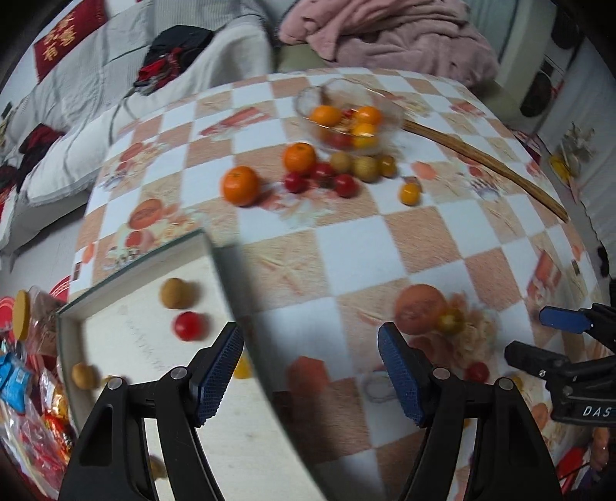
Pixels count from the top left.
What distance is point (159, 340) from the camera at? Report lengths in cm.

That's 16.5 cm.

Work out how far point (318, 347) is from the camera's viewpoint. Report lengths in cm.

The depth is 17.0 cm.

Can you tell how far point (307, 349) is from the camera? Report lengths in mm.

Around 169 mm.

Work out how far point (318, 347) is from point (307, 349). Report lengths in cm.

It comes to 0.8 cm.

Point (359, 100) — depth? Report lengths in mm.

Depth: 262 mm.

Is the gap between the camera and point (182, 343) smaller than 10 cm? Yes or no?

no

